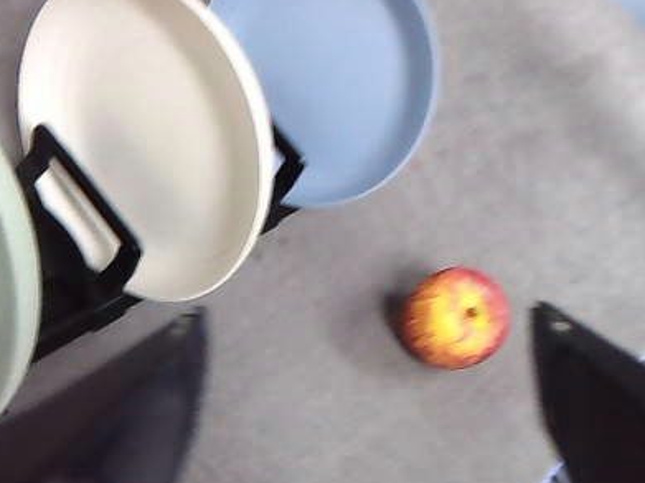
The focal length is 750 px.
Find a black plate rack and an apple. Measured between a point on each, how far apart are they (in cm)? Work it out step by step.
Black plate rack: pixel (84, 300), depth ~ 47.1 cm
Apple: pixel (454, 317), depth ~ 52.2 cm
Offset across the image ~ 23.8 cm
Depth offset = 52.2 - 47.1 = 5.1 cm
Distance = sqrt(offset across the image**2 + depth offset**2) = sqrt(23.8**2 + 5.1**2) = 24.3 cm
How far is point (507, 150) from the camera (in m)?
0.731
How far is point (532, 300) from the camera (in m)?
0.638
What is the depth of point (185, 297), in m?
0.454
